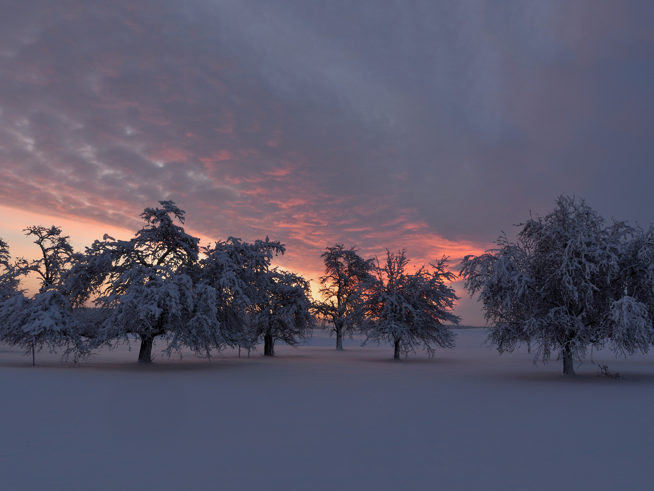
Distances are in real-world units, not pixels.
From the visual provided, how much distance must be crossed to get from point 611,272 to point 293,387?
16327mm

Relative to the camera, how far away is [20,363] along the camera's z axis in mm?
26283

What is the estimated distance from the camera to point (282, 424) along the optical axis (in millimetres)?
11053

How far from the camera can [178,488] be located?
6547 mm

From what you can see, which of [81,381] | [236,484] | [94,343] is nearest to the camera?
[236,484]

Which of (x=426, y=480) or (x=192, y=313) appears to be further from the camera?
(x=192, y=313)

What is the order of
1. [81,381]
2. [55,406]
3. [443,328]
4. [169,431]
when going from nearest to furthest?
1. [169,431]
2. [55,406]
3. [81,381]
4. [443,328]

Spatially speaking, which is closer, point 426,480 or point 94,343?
point 426,480

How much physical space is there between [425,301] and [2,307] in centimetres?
3117

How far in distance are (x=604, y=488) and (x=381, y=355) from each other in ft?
128

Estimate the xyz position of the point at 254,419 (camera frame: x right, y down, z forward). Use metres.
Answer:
(-1.93, 4.61, 11.58)

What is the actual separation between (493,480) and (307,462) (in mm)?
3167

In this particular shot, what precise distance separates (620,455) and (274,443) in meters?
6.93

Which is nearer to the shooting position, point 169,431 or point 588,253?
point 169,431

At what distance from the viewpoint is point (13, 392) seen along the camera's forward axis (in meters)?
15.1

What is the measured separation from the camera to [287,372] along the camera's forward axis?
2453cm

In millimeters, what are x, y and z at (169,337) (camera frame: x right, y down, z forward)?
(-9426, 5519, 25995)

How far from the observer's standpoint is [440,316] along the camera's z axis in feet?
118

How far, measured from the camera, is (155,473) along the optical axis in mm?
7159

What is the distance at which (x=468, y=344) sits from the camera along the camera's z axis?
77.1 meters

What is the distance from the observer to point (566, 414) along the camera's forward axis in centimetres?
1295

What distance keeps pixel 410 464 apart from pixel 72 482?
18.4 feet

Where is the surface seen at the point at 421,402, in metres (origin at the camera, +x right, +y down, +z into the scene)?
(3.11, 5.22, 14.69)
